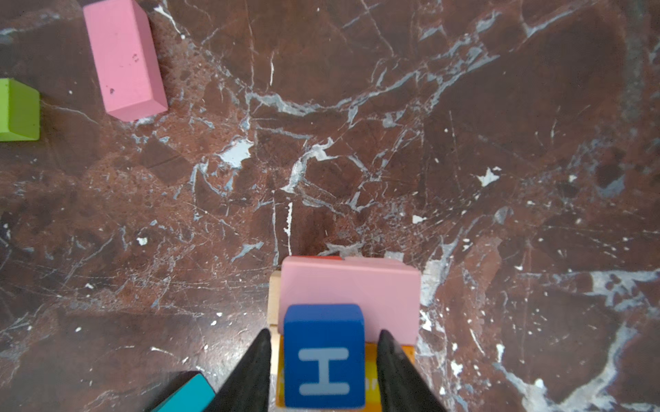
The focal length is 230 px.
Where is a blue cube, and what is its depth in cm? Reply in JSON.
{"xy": [324, 329], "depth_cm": 8.5}
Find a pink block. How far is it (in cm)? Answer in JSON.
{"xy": [115, 19], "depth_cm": 13.5}
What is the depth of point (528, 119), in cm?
14.5
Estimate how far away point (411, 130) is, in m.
0.146
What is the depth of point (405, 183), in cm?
14.5
